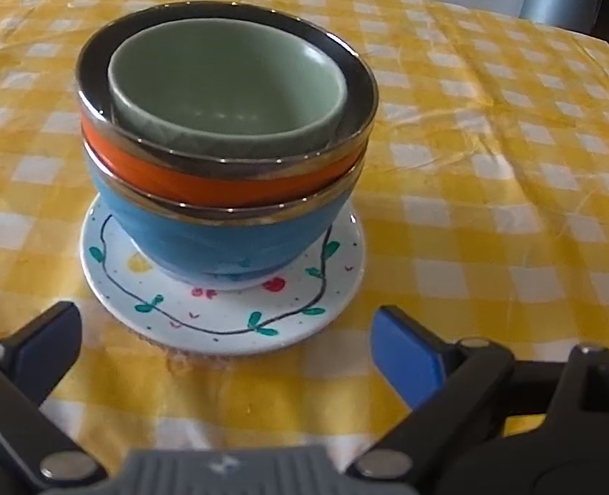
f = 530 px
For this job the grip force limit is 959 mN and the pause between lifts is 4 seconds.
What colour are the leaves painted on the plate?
The painted leaves are green.
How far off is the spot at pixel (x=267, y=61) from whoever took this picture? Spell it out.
Twenty-three centimetres.
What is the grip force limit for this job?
959 mN
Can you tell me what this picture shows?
A stack of green, orange and blue bowls sits on a painted white plate on a yellow checked tablecloth, with a gripper's two jaws in front.
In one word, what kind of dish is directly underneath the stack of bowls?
Plate
